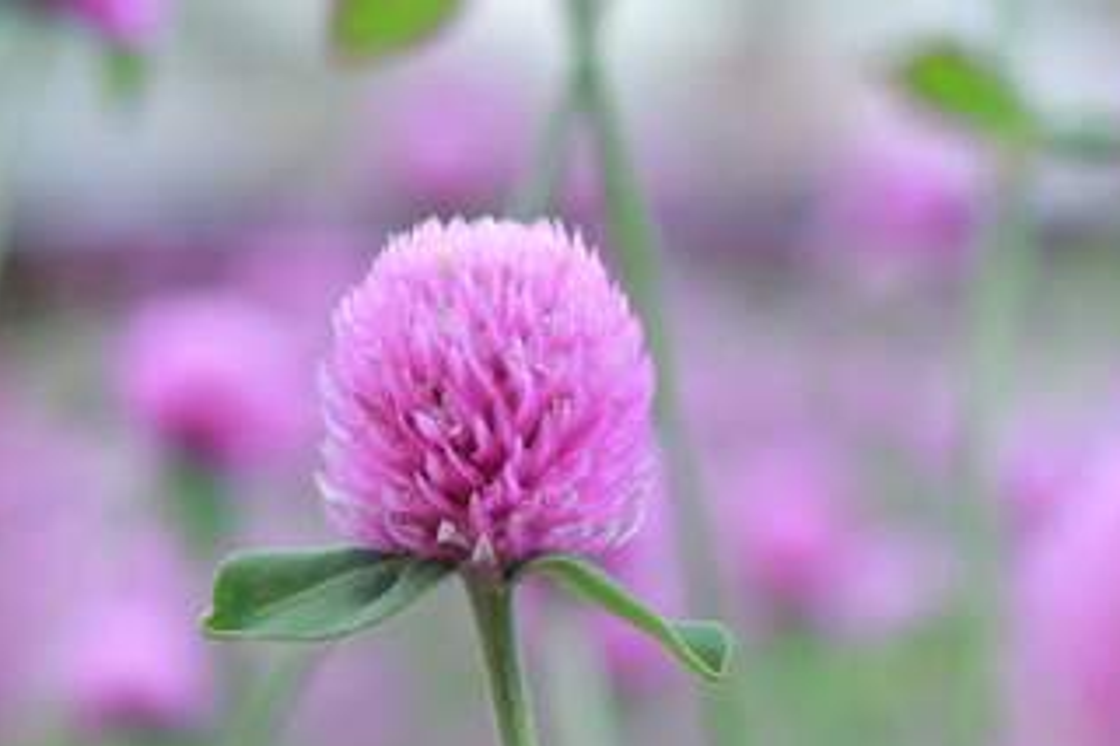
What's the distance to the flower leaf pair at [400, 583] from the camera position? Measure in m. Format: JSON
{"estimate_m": 0.251}
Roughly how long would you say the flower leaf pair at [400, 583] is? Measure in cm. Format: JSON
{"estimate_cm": 3.1}
